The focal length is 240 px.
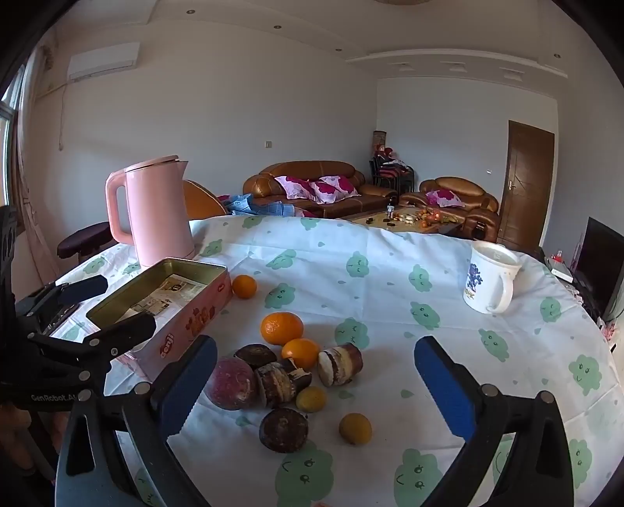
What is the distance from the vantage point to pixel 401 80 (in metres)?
3.359

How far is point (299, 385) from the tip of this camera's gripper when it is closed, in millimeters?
96

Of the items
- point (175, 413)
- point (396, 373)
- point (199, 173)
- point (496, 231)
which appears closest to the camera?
point (175, 413)

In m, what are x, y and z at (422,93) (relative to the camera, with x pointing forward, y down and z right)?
(3.196, -3.228, 1.989)

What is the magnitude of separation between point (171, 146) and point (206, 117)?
0.504 metres

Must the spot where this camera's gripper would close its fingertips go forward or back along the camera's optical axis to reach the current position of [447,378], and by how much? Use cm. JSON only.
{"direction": "back", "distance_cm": 5.4}

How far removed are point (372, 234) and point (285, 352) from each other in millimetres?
323

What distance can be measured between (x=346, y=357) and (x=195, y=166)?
8.793 feet

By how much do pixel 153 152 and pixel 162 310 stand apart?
2.396 metres

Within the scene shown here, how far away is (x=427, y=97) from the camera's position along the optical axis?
124.90 inches

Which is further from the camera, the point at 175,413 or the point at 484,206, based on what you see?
the point at 484,206

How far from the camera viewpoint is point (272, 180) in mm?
2589

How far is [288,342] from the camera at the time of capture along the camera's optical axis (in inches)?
9.44

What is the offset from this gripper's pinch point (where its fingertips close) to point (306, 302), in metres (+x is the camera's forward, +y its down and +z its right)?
(0.220, 0.014, -0.014)

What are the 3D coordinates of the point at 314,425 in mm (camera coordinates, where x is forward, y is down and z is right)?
(179, 139, -1)

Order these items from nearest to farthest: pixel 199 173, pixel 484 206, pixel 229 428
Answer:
1. pixel 229 428
2. pixel 199 173
3. pixel 484 206

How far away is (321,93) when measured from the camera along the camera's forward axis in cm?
298.5

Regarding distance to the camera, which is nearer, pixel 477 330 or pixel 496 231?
pixel 477 330

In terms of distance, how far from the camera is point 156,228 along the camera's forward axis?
0.397 m

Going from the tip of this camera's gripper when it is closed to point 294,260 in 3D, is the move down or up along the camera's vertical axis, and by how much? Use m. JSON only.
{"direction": "up", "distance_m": 0.053}

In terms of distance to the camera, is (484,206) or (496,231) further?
(484,206)

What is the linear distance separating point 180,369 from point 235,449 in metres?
0.136

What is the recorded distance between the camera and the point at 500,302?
0.268 m

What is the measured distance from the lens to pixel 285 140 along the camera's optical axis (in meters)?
2.899

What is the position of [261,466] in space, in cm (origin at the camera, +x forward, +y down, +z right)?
(13.9, 15.8, -4.3)

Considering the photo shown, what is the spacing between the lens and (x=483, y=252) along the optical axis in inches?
12.74

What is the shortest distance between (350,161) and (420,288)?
4038 mm
